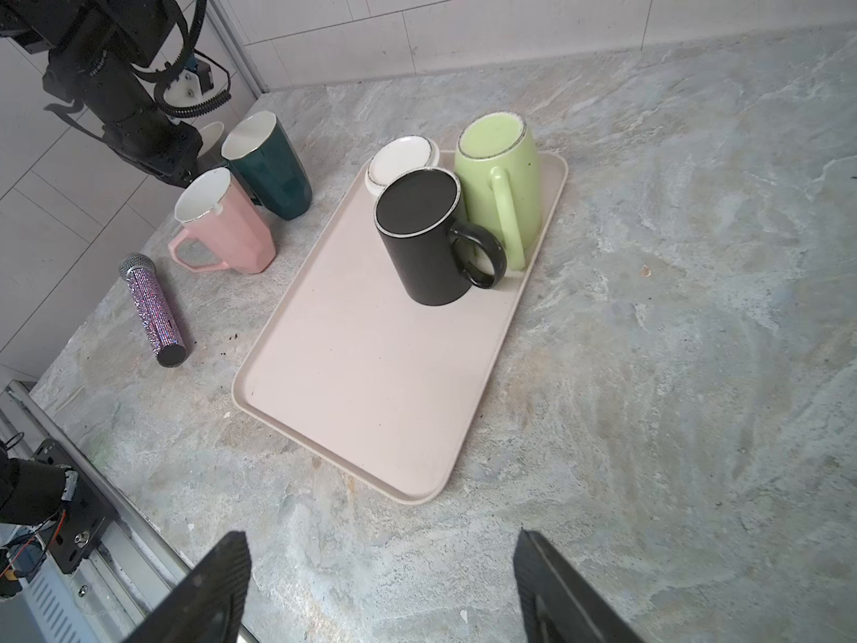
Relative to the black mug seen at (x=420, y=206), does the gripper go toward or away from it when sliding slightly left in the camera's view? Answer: away from
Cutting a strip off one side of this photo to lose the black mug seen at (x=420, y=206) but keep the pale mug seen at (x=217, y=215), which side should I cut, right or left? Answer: right
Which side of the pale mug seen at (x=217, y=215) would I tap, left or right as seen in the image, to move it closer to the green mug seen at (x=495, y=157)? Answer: left
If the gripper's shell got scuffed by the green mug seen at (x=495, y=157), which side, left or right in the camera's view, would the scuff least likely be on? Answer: left
